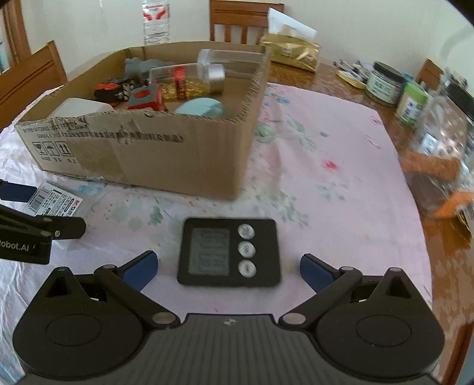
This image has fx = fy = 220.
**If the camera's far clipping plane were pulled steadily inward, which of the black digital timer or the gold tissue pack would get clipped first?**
the gold tissue pack

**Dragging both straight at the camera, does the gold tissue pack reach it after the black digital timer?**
yes

